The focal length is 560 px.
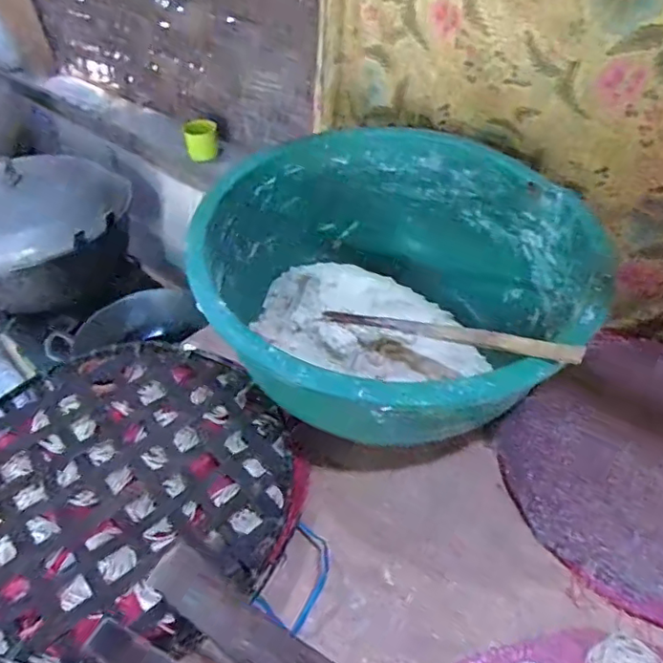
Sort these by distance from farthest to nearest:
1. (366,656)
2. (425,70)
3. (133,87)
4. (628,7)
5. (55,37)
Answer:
(55,37), (133,87), (425,70), (628,7), (366,656)

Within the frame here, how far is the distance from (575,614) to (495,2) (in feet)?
2.221

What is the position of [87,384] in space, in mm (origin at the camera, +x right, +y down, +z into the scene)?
(-295, 64, 677)

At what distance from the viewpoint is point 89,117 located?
162.4 cm

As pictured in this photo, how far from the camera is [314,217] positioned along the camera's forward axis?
81.3 centimetres

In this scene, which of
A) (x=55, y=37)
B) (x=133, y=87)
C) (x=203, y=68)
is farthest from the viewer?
(x=55, y=37)

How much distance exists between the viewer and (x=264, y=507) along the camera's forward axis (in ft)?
1.902

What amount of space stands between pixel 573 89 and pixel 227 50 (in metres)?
0.797

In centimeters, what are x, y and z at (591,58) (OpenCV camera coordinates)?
(29.5, -30.9, 63.3)

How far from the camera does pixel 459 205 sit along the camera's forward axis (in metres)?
0.799

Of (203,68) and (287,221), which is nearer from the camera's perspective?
(287,221)

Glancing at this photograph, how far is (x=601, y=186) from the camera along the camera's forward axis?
721mm

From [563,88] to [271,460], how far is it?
558mm

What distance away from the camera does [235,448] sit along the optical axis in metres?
0.630

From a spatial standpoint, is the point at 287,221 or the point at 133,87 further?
the point at 133,87

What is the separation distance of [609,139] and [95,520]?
72.4 cm

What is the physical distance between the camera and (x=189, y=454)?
63.1 cm

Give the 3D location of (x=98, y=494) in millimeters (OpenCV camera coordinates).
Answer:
(-248, 174, 596)

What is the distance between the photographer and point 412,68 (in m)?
0.797

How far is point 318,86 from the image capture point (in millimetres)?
924

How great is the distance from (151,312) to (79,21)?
3.214ft

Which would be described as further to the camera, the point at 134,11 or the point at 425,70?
the point at 134,11

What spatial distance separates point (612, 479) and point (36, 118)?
1.646m
